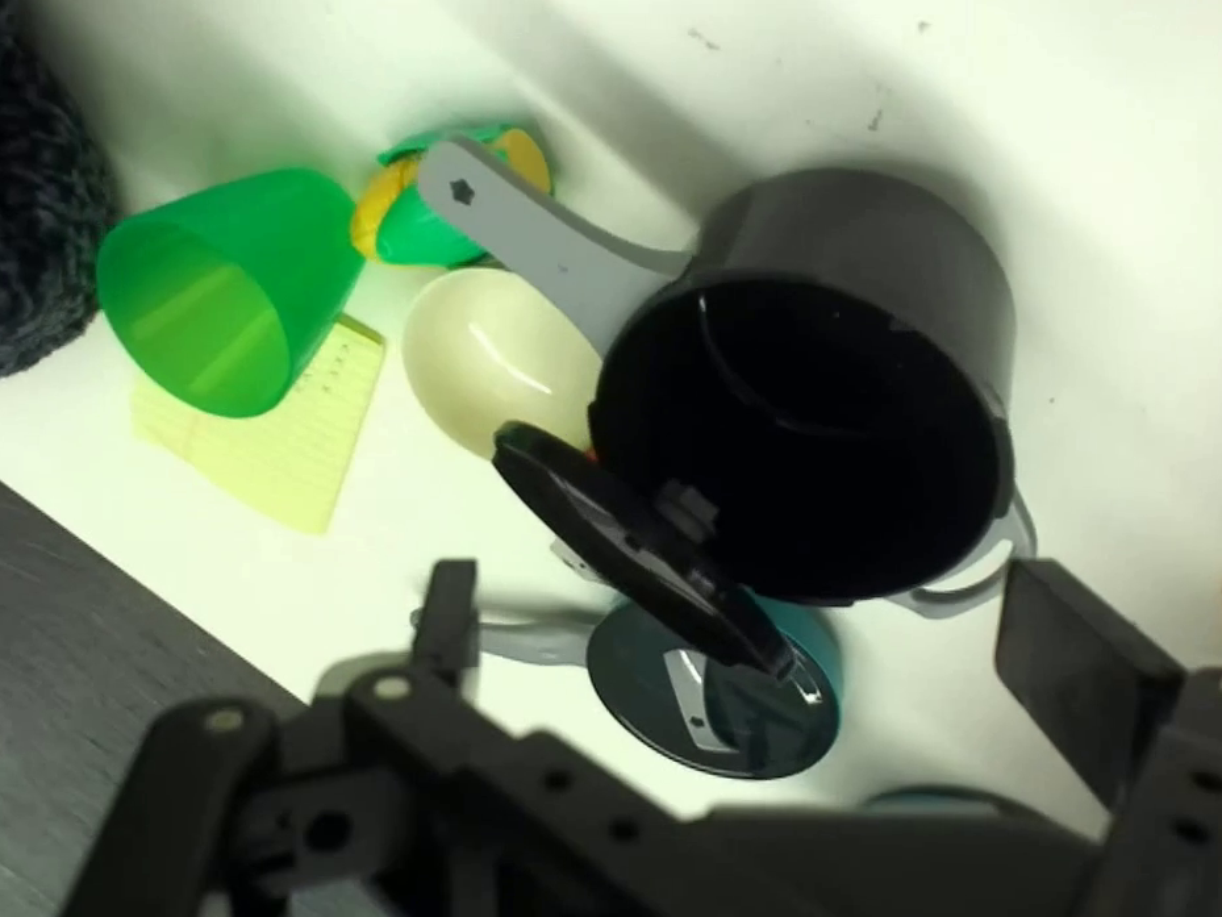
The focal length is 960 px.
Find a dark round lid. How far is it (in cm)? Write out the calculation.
Location: (734, 721)
Edge pixels: (587, 665), (836, 736)
Apparent span = sqrt((836 - 587)^2 + (736 - 665)^2) = 259 px
Actual span: about 11.4 cm
Depth = focal length * actual span / apparent span = 960 * 11.4 / 259 = 42.3 cm
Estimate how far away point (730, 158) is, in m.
0.315
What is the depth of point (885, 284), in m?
0.244
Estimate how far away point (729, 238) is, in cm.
27.9
